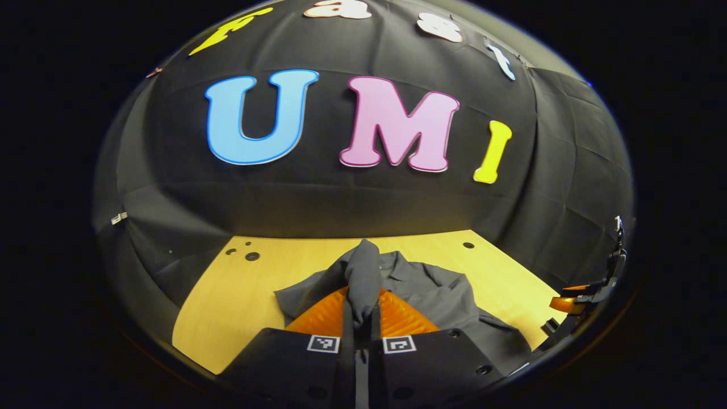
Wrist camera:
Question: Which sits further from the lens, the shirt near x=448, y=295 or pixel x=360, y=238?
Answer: pixel x=360, y=238

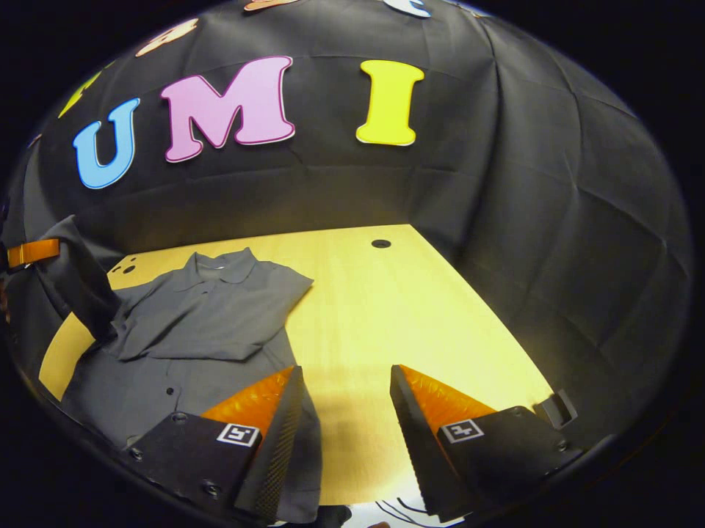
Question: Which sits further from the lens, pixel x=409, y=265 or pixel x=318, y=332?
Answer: pixel x=409, y=265

